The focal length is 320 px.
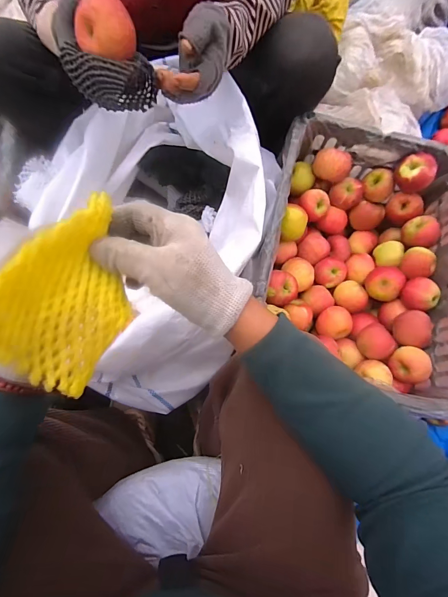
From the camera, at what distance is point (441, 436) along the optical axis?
726 mm

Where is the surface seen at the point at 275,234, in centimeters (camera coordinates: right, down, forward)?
(8.2, -10.3, 53.2)

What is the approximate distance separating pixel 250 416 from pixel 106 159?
0.494 meters

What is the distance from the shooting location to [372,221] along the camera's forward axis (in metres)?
0.698

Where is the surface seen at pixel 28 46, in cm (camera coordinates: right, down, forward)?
(-28.1, -36.0, 46.9)

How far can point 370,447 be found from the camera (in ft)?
0.797

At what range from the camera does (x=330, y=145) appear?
66.6 centimetres

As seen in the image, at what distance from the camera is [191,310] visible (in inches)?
9.02

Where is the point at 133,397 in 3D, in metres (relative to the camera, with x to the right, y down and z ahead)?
(-0.145, 0.159, 0.503)

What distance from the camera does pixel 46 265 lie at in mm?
199

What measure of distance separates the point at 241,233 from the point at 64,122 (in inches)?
14.56

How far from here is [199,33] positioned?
1.273 ft

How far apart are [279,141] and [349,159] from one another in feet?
0.455

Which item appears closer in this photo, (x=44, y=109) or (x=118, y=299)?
(x=118, y=299)

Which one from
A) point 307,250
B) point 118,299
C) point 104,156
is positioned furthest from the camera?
point 307,250

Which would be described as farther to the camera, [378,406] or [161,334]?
[161,334]

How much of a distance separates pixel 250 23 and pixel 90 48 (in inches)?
9.74

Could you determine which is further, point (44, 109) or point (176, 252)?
point (44, 109)

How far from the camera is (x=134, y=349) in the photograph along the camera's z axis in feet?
1.379

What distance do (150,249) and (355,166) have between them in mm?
633

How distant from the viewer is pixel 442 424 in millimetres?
724

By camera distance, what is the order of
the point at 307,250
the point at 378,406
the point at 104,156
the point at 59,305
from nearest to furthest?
the point at 59,305 < the point at 378,406 < the point at 104,156 < the point at 307,250

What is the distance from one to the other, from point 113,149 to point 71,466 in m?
0.511
